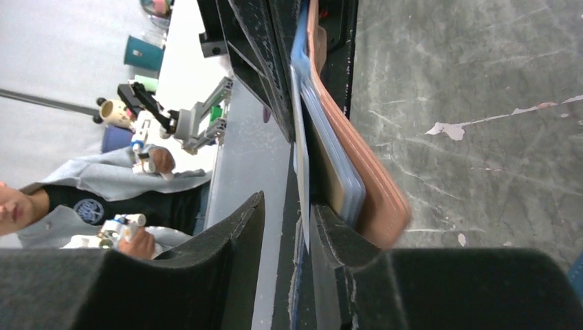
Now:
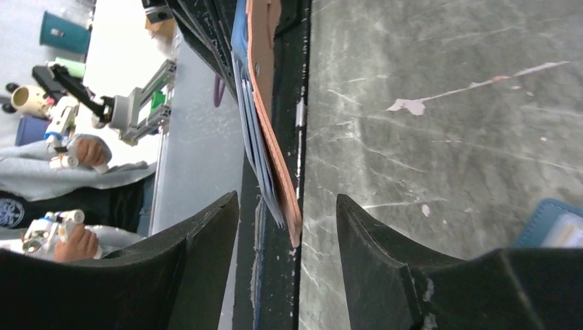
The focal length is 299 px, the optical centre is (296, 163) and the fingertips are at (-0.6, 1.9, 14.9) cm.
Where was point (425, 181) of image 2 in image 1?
[463, 209]
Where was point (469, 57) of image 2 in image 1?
[513, 81]
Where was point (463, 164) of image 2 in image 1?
[503, 194]
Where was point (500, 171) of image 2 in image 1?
[544, 205]
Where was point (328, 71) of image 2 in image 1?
[369, 92]
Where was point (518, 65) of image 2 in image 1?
[568, 91]
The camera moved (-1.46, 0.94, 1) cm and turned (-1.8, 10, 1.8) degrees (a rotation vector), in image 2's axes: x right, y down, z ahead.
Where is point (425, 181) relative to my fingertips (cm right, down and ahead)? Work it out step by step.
In image 1: (463, 209)
Lens distortion: small
Without the rotation = (463, 209) rotated by (1.8, -10, -1.8) degrees = (401, 192)
Parallax in x = 401 - 425 = -24 px
Pixels from centre = 401 - 296 = 105 px
Depth = (focal length * move right - pixels from centre * move ahead) / parallax = (299 * (-1.46) - 105 * 1) / (-24) = (-436.54 - 105) / (-24) = -541.54 / (-24) = 22.6 cm
Right of the camera = (x - centre x) * depth / focal length = (425 - 296) * 22.6 / 299 = 9.8 cm
Down from the camera = (y - centre y) * depth / focal length = (181 - 163) * 22.6 / 299 = 1.4 cm
Offset = (right, down, depth) - fingertips = (9.8, 1.4, 22.6) - (-0.6, 1.9, 14.9) = (10.4, -0.5, 7.7) cm
Between the fingers? no
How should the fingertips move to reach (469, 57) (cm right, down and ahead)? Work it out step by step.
In image 1: (513, 81)
Lens distortion: small
Without the rotation = (513, 81) rotated by (1.8, -10, -1.8) degrees = (441, 74)
Parallax in x = 441 - 469 = -28 px
Pixels from centre = 441 - 296 = 145 px
Depth = (focal length * move right - pixels from centre * move ahead) / parallax = (299 * (-1.46) - 145 * 1) / (-28) = (-436.54 - 145) / (-28) = -581.54 / (-28) = 20.8 cm
Right of the camera = (x - centre x) * depth / focal length = (469 - 296) * 20.8 / 299 = 12.0 cm
Down from the camera = (y - centre y) * depth / focal length = (57 - 163) * 20.8 / 299 = -7.4 cm
Offset = (right, down, depth) - fingertips = (12.0, -7.4, 20.8) - (-0.6, 1.9, 14.9) = (12.6, -9.3, 5.9) cm
Between the fingers? no
